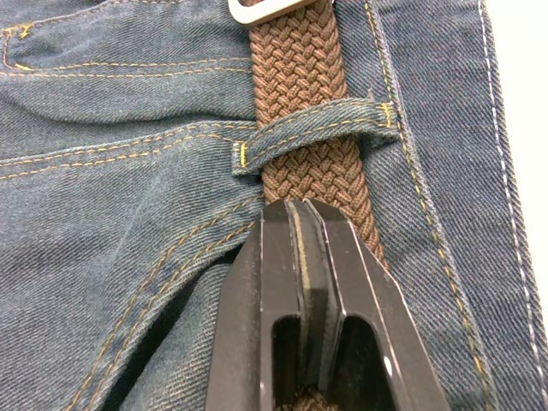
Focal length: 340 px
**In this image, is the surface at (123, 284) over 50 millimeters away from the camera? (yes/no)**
yes

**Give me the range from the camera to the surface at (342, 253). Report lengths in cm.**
approx. 6.5 centimeters

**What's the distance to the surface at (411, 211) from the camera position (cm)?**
approx. 8.7 centimeters

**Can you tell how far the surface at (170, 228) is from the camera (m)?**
approx. 0.093 meters

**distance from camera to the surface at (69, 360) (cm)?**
approx. 8.7 centimeters

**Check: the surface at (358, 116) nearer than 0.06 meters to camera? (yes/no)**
no

